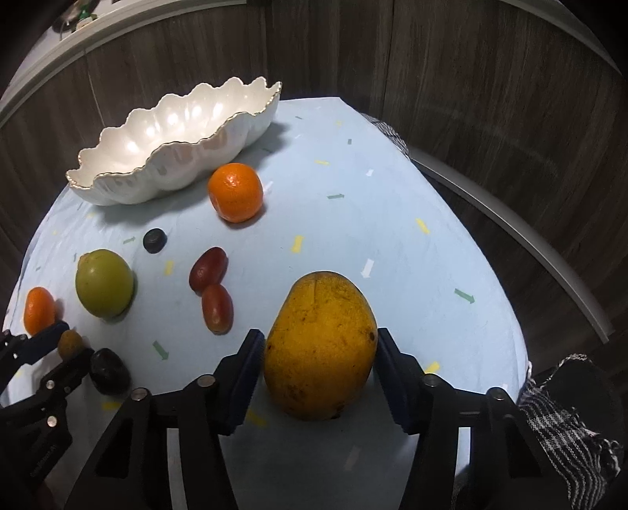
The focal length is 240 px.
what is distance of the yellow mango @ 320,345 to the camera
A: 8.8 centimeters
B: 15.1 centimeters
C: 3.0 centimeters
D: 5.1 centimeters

A

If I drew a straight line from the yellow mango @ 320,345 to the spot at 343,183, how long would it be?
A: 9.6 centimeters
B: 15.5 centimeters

B

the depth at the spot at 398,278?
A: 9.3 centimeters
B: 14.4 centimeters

B

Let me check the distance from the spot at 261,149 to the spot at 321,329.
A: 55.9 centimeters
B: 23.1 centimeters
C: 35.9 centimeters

B

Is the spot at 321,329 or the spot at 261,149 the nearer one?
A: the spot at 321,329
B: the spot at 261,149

A

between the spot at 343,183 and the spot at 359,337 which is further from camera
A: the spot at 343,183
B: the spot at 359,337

A

